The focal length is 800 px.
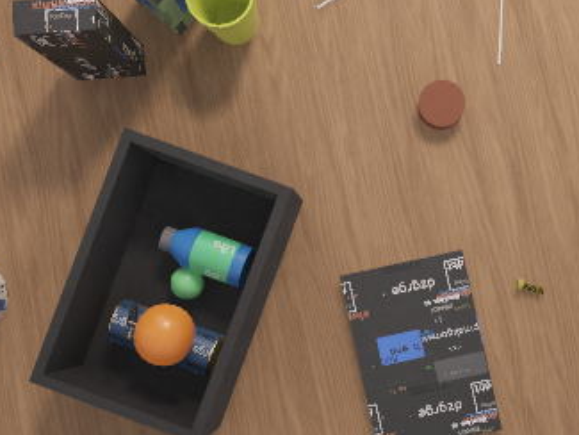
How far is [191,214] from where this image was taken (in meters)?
1.025

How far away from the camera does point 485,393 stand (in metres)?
0.948

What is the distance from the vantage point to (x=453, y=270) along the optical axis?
0.967 meters

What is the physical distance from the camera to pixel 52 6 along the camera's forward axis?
88.3 cm

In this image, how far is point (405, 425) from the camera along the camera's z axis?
0.956 meters

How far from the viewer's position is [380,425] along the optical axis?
96.0cm

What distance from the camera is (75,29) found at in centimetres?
87.8
